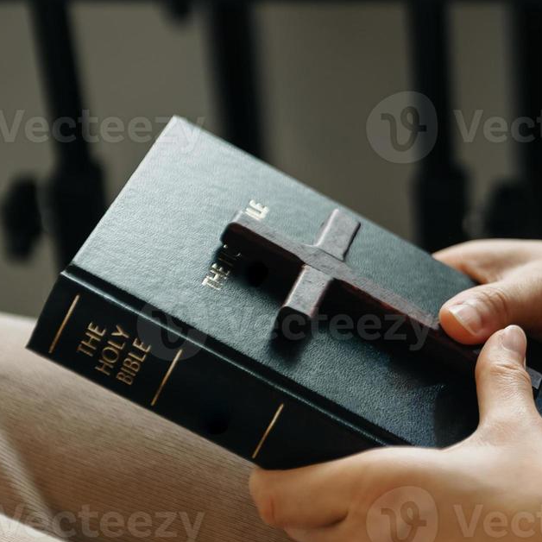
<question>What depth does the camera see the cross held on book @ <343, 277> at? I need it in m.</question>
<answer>Close to 0.595 m.</answer>
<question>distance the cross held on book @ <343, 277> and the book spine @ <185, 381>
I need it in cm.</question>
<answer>They're about 7.6 cm apart.</answer>
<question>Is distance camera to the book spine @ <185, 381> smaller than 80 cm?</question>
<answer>yep</answer>
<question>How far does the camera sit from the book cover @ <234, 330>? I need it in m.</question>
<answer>Estimated at 0.558 m.</answer>
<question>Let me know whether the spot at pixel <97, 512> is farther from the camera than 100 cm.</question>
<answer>nope</answer>
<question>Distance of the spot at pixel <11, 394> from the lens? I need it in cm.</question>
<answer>Estimated at 65.3 cm.</answer>
